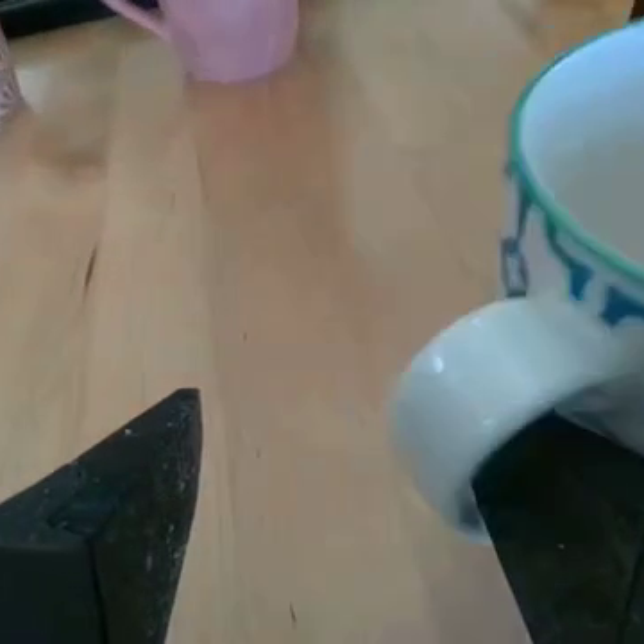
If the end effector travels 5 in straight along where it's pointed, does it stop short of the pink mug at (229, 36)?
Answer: Yes.
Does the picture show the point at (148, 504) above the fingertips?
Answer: No.
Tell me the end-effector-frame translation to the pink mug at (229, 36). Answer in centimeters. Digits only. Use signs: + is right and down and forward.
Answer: -3, -9, 26
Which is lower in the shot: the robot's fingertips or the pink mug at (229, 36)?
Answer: The robot's fingertips.
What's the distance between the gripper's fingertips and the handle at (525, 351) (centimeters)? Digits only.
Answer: 4
